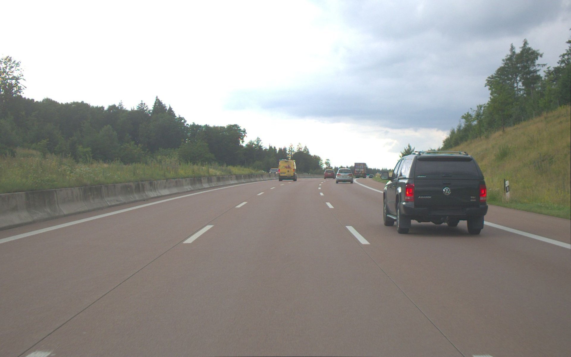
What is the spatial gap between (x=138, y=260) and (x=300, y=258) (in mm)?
2634

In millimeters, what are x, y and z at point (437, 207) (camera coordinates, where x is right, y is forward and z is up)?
(3122, 20688, -654)

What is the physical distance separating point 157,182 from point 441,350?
40468mm

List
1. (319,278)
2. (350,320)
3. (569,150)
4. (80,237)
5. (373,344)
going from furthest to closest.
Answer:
(569,150) > (80,237) > (319,278) > (350,320) > (373,344)

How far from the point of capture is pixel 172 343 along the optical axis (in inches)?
340

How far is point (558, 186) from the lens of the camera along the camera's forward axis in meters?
50.2

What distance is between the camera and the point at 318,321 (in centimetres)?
1001

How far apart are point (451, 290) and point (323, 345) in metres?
4.26

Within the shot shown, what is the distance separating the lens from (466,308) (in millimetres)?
10964

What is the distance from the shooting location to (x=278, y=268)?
15076 mm

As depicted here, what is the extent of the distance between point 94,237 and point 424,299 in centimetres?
1093

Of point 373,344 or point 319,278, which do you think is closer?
point 373,344

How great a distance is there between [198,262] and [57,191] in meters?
14.2

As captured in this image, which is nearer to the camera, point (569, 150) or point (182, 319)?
point (182, 319)

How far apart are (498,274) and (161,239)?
26.1ft

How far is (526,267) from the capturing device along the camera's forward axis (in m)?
15.3

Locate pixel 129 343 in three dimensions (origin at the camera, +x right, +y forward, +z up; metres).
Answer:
(-1.30, 8.63, -1.42)

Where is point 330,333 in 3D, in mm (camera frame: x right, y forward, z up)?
(424, 9228, -1428)

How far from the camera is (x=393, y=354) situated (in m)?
8.28

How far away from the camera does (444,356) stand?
8.10m

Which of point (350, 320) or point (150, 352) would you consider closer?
point (150, 352)

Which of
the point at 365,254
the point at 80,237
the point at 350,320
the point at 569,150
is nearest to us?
the point at 350,320

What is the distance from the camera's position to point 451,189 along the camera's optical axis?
20.7 metres
